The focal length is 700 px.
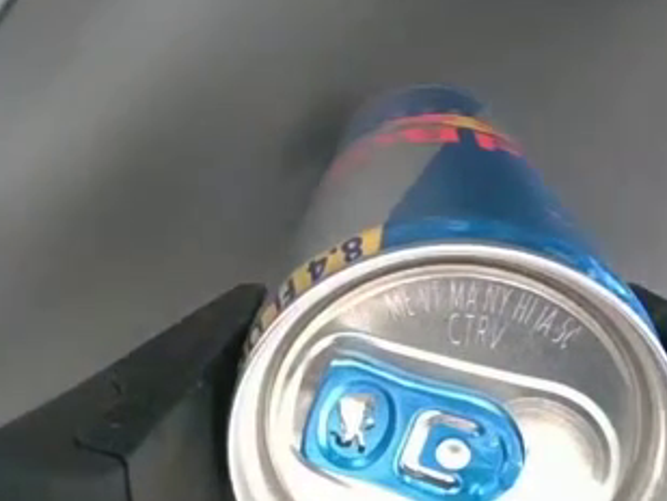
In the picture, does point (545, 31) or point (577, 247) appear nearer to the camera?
point (577, 247)

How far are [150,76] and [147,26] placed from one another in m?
0.016

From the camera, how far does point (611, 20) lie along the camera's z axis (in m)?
0.259

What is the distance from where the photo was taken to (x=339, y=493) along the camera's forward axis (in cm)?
8.5

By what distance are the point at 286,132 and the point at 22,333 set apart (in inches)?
4.16

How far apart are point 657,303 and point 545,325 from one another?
2.9 centimetres

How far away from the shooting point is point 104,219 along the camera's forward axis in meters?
0.229

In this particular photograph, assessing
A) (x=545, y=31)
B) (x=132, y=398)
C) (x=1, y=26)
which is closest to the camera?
(x=132, y=398)

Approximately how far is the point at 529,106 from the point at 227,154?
0.372 ft

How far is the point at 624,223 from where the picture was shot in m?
0.275

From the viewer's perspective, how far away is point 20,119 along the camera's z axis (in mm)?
218

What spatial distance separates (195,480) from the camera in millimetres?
80

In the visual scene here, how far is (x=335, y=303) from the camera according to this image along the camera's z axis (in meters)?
0.080

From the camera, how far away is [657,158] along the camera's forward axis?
0.897 feet

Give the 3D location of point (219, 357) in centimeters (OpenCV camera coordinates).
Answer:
(-1.3, 1.2, 8.4)

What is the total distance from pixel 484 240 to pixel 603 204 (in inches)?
8.44

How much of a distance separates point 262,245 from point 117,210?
0.048m

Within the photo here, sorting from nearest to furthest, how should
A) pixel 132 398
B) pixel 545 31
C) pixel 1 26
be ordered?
pixel 132 398, pixel 1 26, pixel 545 31

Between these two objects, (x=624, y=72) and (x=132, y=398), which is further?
(x=624, y=72)

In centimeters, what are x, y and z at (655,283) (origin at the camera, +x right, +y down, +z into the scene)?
(13.3, 1.4, 28.3)

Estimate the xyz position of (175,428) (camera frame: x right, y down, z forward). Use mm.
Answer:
(-16, 18, 73)

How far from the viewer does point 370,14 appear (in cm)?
23.7

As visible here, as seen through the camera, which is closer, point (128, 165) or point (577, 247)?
point (577, 247)
